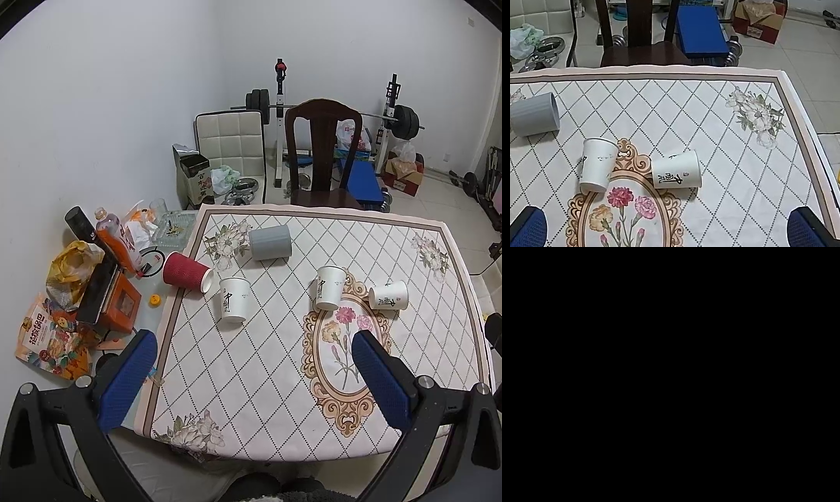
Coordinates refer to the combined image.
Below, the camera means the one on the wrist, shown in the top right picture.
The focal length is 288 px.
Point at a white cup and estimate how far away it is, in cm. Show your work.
Pixel: (677, 169)
Endpoints: (651, 171), (701, 169)
Size in the image = √((701 - 651)² + (171 - 169)²) = 50 px
Actual size ≈ 8.6 cm
Depth = focal length · actual size / size in the image = 288 · 8.6 / 50 = 49.5 cm
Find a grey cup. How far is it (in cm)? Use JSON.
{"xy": [535, 114], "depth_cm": 51.2}
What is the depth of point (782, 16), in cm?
182.4
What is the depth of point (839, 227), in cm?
51.4
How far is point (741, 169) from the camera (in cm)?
55.4
